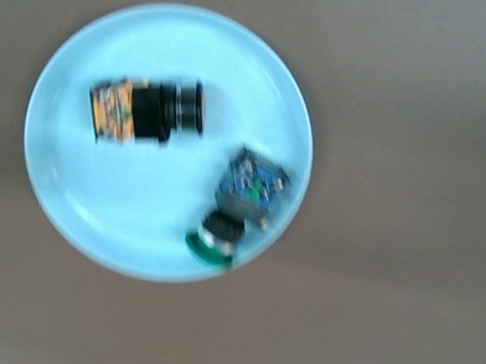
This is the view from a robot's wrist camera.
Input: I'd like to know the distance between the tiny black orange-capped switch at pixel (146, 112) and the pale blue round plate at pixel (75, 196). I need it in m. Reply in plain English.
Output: Straight-line distance, the tiny black orange-capped switch at pixel (146, 112) to the pale blue round plate at pixel (75, 196): 0.093 m.
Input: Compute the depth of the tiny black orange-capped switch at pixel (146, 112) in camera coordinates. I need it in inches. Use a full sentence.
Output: The range from the camera to the tiny black orange-capped switch at pixel (146, 112) is 11.2 in.
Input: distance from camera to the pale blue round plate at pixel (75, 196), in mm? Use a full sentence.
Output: The depth of the pale blue round plate at pixel (75, 196) is 332 mm.
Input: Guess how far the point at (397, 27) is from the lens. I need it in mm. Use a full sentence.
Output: In camera coordinates, the point at (397, 27) has a depth of 309 mm.
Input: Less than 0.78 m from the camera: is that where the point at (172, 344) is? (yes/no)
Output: Yes
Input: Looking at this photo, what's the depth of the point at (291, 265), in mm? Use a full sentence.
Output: The distance between the lens and the point at (291, 265) is 369 mm.
